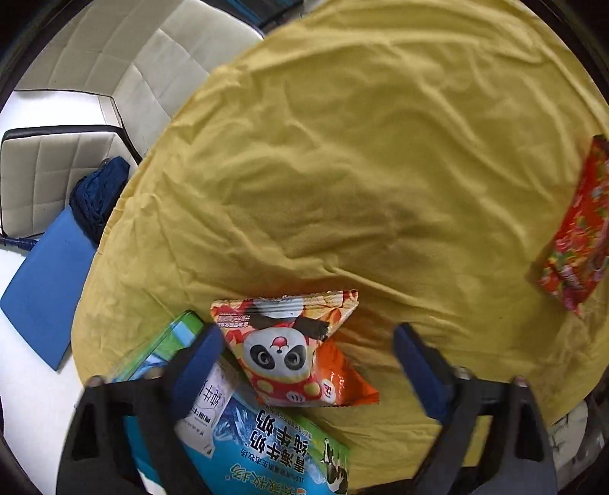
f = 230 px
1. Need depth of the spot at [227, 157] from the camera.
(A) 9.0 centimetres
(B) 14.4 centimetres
A
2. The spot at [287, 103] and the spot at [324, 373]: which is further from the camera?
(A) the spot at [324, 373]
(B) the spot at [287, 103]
A
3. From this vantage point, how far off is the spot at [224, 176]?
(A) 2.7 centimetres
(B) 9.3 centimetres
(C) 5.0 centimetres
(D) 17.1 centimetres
B
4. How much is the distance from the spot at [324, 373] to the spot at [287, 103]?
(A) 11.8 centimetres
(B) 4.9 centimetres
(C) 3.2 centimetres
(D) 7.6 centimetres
A
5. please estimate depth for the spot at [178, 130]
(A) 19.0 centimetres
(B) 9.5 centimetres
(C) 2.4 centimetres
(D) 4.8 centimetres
B
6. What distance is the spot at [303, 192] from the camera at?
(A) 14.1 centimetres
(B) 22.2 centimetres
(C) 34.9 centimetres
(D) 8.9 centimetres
D
